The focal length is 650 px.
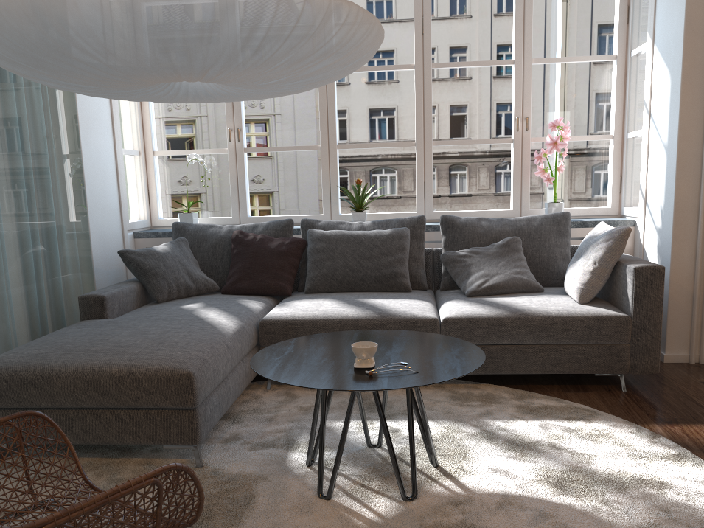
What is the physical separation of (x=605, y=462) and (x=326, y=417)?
1091 millimetres

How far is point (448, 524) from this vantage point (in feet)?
6.64

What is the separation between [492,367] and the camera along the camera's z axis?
3335 millimetres

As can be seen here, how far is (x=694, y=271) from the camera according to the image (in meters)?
3.75

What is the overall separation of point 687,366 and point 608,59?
2.17 meters

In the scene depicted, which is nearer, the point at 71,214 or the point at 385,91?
the point at 71,214

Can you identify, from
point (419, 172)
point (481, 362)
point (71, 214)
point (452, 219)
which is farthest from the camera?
point (419, 172)

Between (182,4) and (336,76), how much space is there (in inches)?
32.9

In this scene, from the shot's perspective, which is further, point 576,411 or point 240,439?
point 576,411

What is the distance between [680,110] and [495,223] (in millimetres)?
1193

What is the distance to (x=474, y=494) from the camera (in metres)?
2.21

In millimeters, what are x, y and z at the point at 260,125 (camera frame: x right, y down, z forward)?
(-8437, -12710, 61254)

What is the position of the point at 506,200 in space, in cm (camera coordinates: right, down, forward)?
(1319, -536, 5619)

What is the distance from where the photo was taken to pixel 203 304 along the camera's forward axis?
12.2ft

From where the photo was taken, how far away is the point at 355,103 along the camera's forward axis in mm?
59946

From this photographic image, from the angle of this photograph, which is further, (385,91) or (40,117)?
(385,91)

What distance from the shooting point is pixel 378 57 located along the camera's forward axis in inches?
2318

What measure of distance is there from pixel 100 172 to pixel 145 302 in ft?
3.08

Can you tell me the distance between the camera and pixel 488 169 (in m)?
56.6

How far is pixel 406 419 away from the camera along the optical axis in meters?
2.98

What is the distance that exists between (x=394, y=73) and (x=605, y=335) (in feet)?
190

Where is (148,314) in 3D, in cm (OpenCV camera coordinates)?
(-109, 27, 347)

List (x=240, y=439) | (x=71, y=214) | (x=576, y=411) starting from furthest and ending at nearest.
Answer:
(x=71, y=214), (x=576, y=411), (x=240, y=439)
